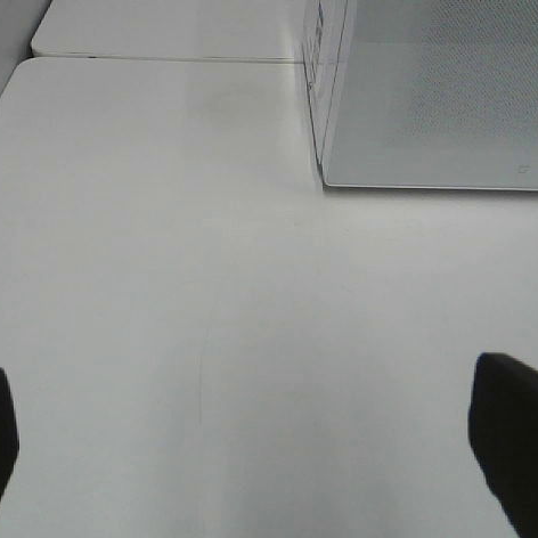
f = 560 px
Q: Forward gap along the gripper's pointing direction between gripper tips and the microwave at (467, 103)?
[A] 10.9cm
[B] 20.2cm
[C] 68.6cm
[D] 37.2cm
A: [D]
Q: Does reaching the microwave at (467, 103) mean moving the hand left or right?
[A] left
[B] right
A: [B]
